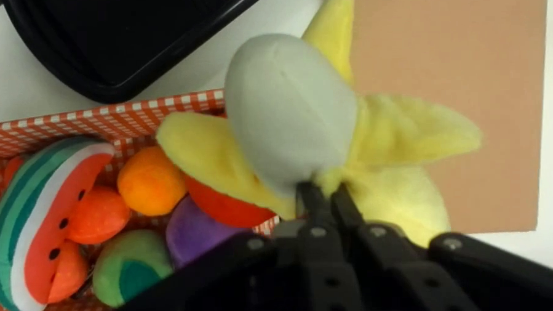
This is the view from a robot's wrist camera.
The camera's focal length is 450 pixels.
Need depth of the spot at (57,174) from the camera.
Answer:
Approximately 29 cm.
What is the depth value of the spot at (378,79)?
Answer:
The spot at (378,79) sits about 38 cm away.
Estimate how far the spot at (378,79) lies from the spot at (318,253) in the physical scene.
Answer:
Roughly 29 cm.
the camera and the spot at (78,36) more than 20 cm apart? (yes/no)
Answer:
Yes
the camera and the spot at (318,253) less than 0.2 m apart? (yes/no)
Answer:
Yes
